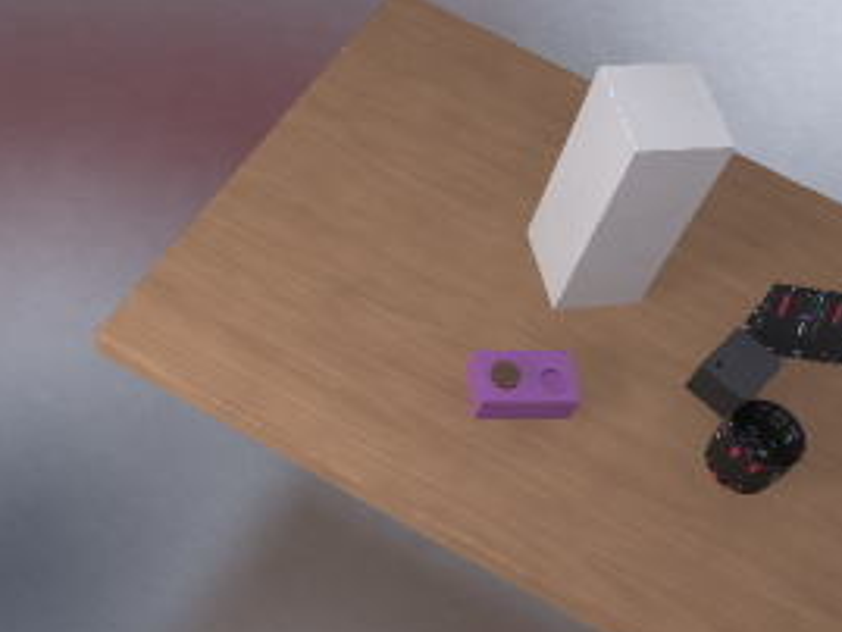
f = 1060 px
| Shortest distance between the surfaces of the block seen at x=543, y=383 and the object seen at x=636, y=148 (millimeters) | 66 millimeters |
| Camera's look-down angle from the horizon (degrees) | 53 deg |
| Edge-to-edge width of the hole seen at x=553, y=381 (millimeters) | 26 millimeters |
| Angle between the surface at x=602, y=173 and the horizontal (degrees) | 90 deg |
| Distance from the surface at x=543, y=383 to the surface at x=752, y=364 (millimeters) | 196 millimeters |
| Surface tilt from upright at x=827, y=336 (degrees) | 29 deg |
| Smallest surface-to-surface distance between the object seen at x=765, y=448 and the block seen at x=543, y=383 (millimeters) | 123 millimeters |
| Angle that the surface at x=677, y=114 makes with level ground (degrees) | 0 deg |
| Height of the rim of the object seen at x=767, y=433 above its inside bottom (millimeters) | 49 millimeters |
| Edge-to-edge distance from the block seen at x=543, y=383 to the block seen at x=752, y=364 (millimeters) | 118 millimeters |
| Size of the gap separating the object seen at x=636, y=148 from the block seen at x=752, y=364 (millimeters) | 86 millimeters |
